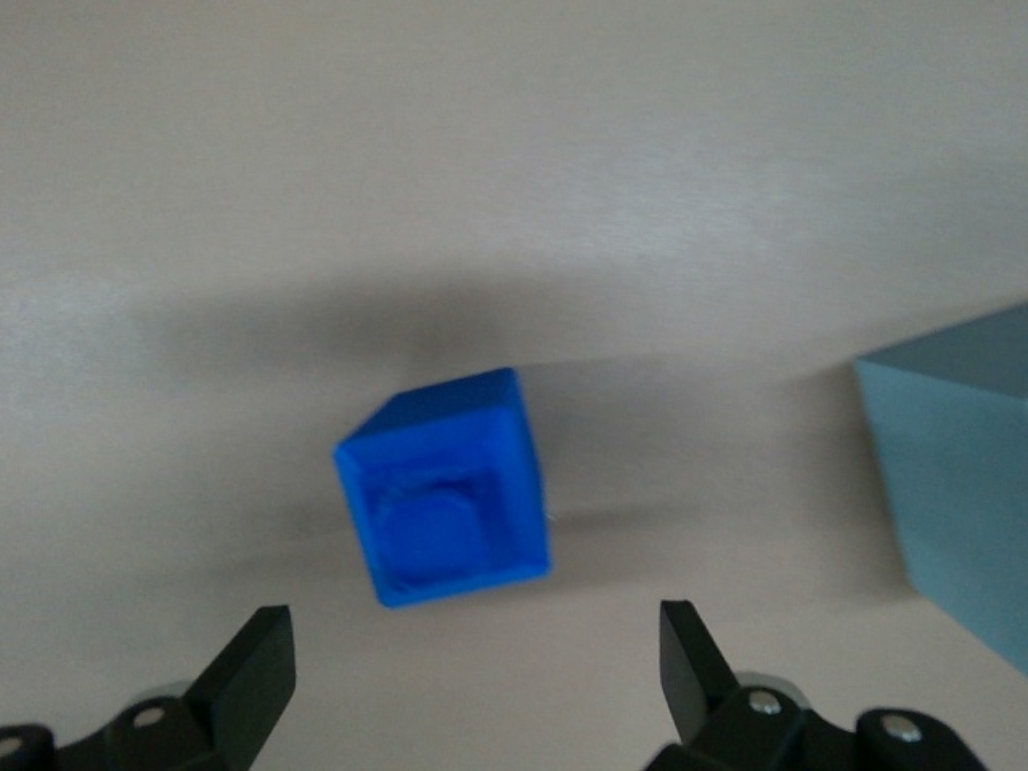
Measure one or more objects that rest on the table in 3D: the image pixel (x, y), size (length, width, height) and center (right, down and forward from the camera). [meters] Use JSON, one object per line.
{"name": "blue plastic cube", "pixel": [442, 484], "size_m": [0.048, 0.047, 0.068], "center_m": [-0.016, 0.024, 0.185]}

